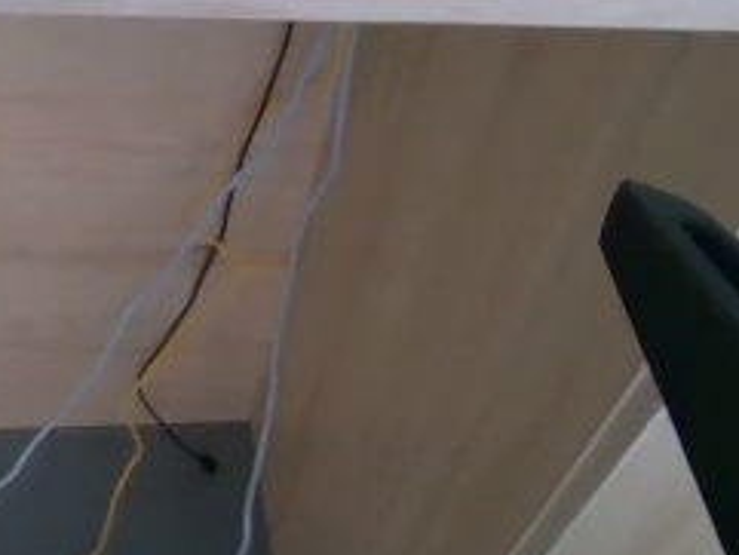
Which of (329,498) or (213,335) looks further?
(213,335)

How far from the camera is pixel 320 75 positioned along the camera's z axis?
0.94 metres

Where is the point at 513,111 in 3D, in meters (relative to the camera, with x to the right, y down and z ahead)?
(0.084, -0.100, 0.646)

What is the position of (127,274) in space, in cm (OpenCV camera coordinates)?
(-26.6, -0.2, 109.5)

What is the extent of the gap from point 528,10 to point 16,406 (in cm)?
107.7

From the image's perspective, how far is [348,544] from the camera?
974 mm

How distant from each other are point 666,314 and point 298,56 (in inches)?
32.51

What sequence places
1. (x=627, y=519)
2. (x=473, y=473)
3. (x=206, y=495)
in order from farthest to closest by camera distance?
(x=206, y=495) > (x=473, y=473) > (x=627, y=519)

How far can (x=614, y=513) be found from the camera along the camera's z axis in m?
0.59

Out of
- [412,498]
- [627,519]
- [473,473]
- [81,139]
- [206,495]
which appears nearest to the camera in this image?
[627,519]

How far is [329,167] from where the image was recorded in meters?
1.00

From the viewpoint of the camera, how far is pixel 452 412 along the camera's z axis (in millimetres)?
737

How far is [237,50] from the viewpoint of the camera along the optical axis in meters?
0.91

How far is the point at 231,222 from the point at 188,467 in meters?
0.37

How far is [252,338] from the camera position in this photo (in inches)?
47.81

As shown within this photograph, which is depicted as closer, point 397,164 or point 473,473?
point 473,473

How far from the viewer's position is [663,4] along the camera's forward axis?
316 millimetres

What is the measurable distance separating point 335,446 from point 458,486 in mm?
280

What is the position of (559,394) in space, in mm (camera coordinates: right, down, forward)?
(102, 65, 601)

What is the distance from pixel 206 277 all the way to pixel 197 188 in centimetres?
13.4

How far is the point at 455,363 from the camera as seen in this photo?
736 mm

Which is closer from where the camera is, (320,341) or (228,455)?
(320,341)

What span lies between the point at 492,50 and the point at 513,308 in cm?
16.5
